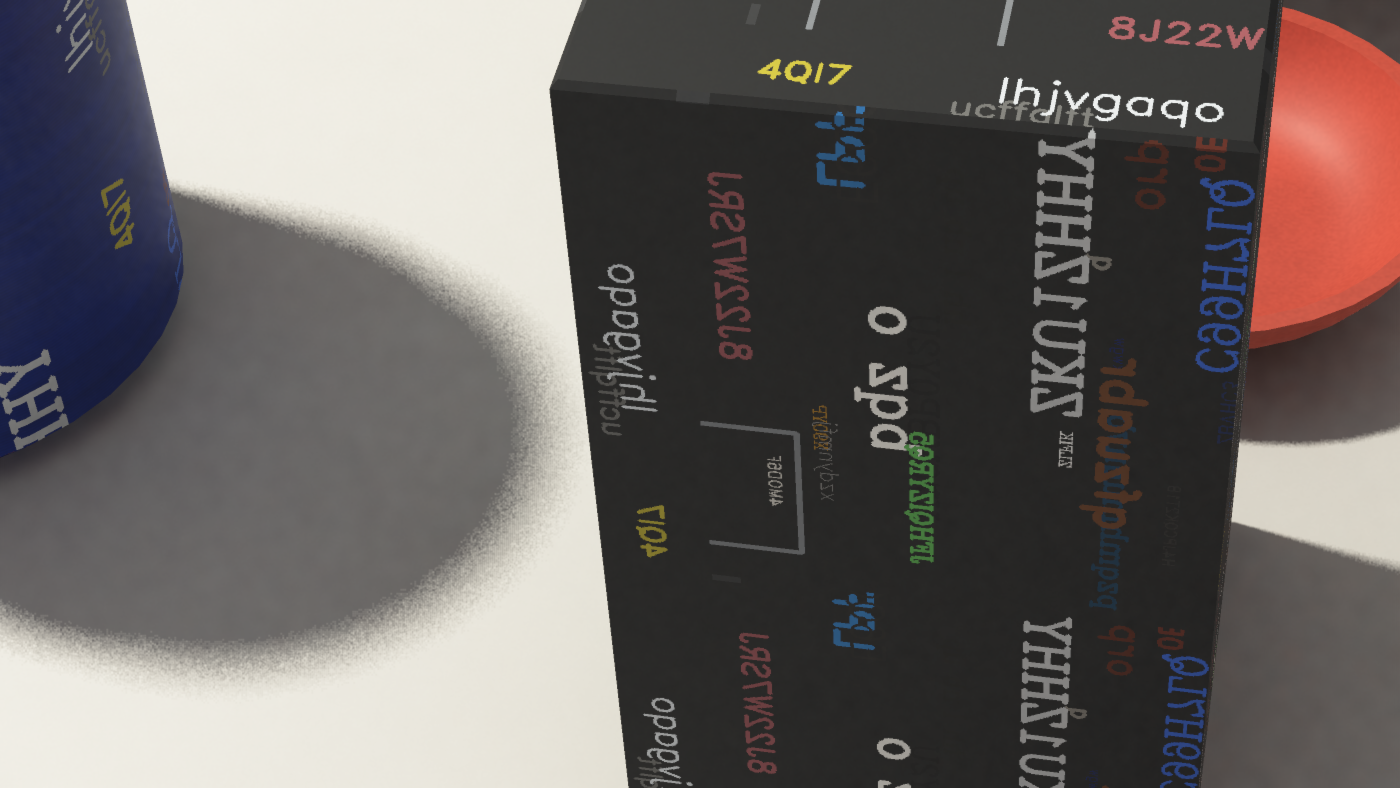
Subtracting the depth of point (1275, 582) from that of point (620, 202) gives -109 mm.
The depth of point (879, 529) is 359 mm.
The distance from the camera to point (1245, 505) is 451 mm.
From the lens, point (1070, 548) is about 355 mm away.
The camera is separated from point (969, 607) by 366 mm.
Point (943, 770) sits 388 mm from the camera.
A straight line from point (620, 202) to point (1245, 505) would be 153 mm long.
